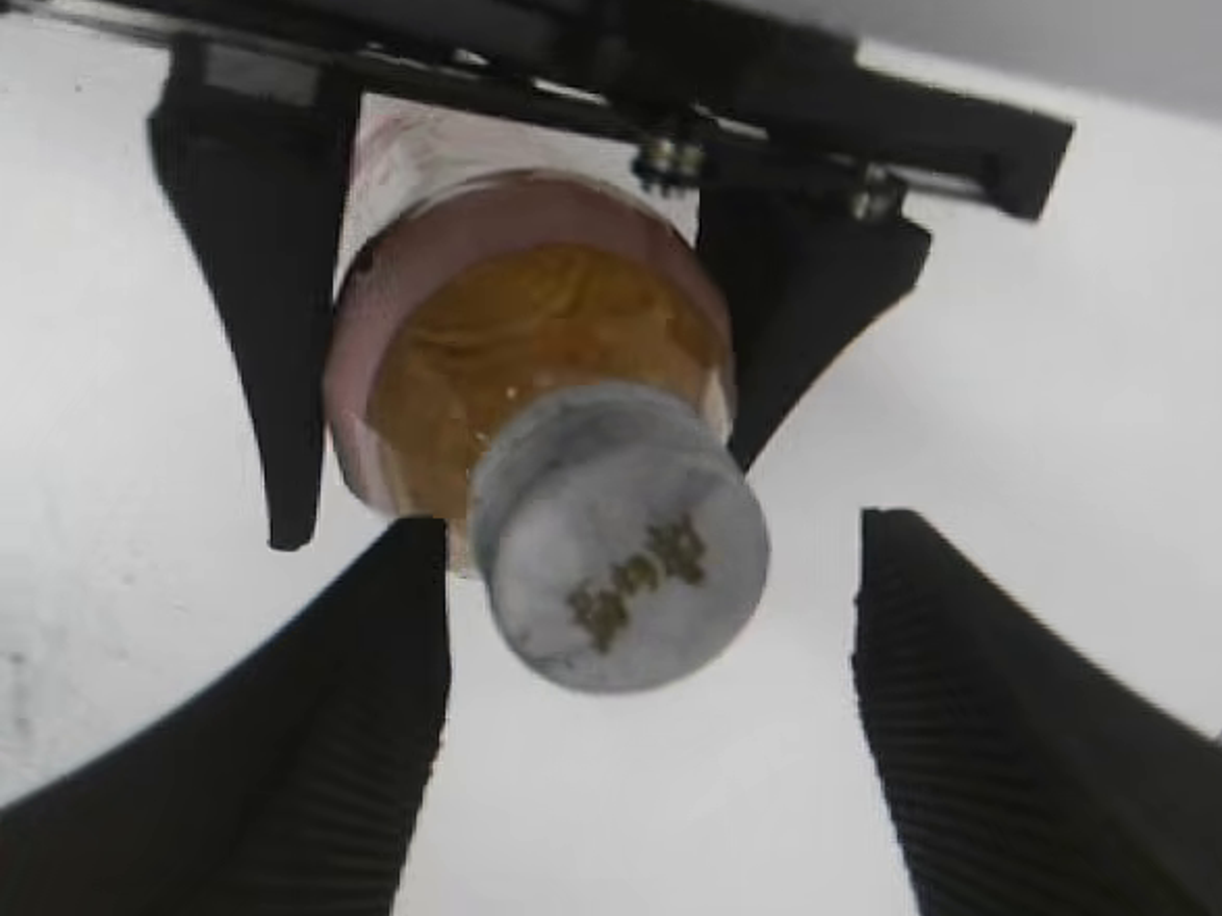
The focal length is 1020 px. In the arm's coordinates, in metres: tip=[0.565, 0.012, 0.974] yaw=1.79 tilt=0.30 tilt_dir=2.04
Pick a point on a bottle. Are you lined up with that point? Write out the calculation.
Bottle: pixel (523, 334)
Where the gripper would land: (454, 240)
Gap right in the image ≈ -0.013 m (measured parallel to the ground, though from here the point appears right of the landing spot)
Gap up in the image ≈ 0.030 m (measured parallel to the ground, though from here the point appears below the landing spot)
Image right, in the arm's axes = (cos(yaw), sin(yaw)) = (cos(1.79), sin(1.79)) = (-0.217, 0.976)
Image up, in the arm's axes = (-sin(yaw), cos(yaw)) = (-0.976, -0.217)
Move = gap right × image right + gap up × image up = -0.013 × (-0.217, 0.976) + 0.030 × (-0.976, -0.217) = (-0.026, -0.019) m
New position = tip + move = (0.565, 0.012) + (-0.026, -0.019) = (0.539, -0.007) m
Distance to move = √((-0.026)² + (-0.019)²) = 0.032 m
Lined up (within 0.02 m)? 0.032 ≥ 0.02, so no
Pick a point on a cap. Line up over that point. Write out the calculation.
Cap: pixel (619, 546)
Where the gripper would land: (454, 240)
Gap right in the image ≈ -0.011 m (measured parallel to the ground, though from here the point appears right of the landing spot)
Gap up in the image ≈ 0.020 m (measured parallel to the ground, though from here the point appears below the landing spot)
Image right, in the arm's axes = (cos(yaw), sin(yaw)) = (cos(1.79), sin(1.79)) = (-0.217, 0.976)
Image up, in the arm's axes = (-sin(yaw), cos(yaw)) = (-0.976, -0.217)
Move = gap right × image right + gap up × image up = -0.011 × (-0.217, 0.976) + 0.020 × (-0.976, -0.217) = (-0.017, -0.015) m
New position = tip + move = (0.565, 0.012) + (-0.017, -0.015) = (0.548, -0.003) m
Distance to move = √((-0.017)² + (-0.015)²) = 0.023 m
Lined up before the move (within 0.02 m)? 0.023 ≥ 0.02, so no
